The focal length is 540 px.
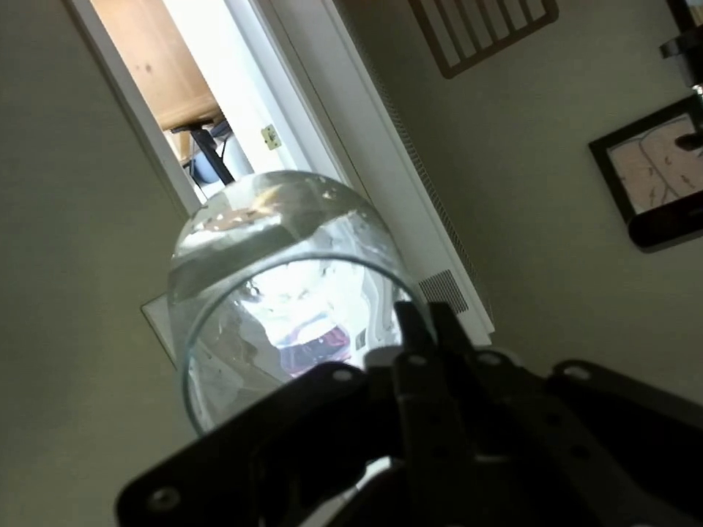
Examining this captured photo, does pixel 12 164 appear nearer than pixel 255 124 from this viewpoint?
Yes

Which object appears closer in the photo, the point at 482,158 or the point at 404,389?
the point at 404,389

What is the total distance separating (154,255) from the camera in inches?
16.61

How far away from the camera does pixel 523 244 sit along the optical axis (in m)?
1.80

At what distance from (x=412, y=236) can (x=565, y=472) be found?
4.013 ft

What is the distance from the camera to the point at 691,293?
1.73 metres

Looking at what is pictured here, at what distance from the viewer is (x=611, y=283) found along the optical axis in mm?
1782

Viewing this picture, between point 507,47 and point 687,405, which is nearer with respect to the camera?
point 687,405

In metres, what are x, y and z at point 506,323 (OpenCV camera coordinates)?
(0.542, 0.213, 1.911)

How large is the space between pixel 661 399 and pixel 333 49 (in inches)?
46.33

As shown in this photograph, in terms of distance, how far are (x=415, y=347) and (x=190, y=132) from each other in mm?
1469

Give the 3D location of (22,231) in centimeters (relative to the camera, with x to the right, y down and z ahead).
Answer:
(-21.6, -2.1, 34.3)

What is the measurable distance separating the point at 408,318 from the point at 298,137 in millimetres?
1058

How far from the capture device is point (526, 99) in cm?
163.9

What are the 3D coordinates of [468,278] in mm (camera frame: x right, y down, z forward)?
(284, 37, 1326)

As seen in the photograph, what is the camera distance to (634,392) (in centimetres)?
11.5

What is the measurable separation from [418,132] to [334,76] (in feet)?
2.02

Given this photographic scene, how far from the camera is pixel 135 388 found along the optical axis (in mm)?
369

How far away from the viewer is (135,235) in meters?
0.41

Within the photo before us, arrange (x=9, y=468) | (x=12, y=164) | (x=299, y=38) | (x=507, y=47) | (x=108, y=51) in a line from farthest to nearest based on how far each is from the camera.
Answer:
1. (x=507, y=47)
2. (x=299, y=38)
3. (x=108, y=51)
4. (x=12, y=164)
5. (x=9, y=468)

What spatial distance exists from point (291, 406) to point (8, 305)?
29.0 cm

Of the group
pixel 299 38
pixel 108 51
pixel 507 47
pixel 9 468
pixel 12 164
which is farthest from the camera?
pixel 507 47

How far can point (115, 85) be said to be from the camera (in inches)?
17.41
